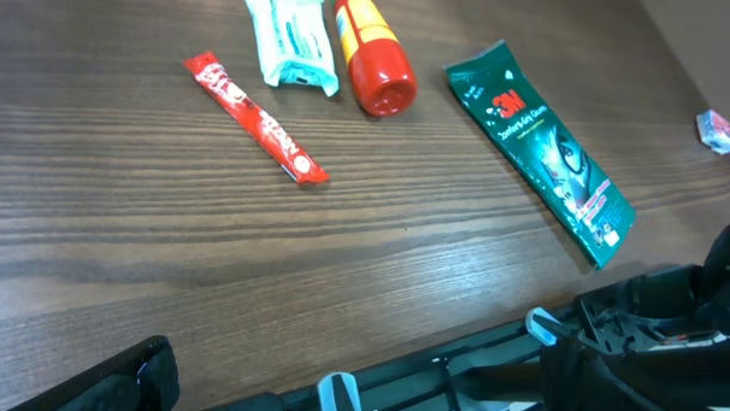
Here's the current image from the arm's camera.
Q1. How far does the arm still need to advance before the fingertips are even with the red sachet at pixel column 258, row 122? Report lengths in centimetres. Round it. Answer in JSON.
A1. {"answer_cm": 26}

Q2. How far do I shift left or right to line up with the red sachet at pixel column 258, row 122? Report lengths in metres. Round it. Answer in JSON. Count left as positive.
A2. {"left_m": 0.09}

